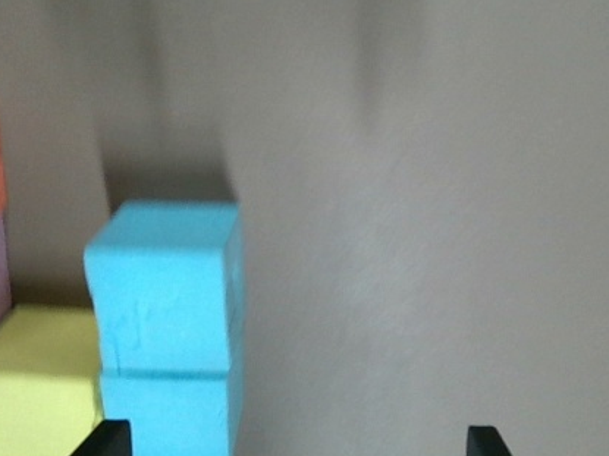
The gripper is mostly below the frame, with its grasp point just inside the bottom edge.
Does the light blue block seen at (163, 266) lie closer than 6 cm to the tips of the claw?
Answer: nope
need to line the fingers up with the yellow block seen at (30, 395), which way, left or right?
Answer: Confirmed: left.
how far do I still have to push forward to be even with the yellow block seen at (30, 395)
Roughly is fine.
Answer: About 9 cm along the axis.
